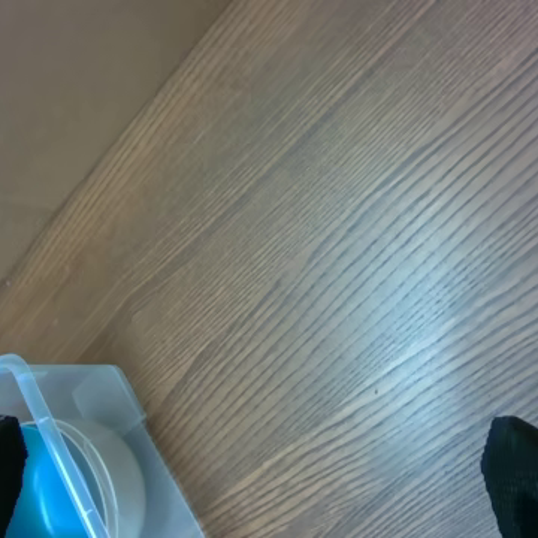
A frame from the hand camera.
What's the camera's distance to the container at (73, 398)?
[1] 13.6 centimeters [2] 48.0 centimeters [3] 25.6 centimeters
[2]
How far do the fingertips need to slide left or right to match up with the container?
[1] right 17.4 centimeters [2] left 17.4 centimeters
[2]
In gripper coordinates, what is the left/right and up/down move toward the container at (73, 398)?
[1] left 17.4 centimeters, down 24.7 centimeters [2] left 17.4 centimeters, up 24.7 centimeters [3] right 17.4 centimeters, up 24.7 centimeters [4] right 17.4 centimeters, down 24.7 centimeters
[1]
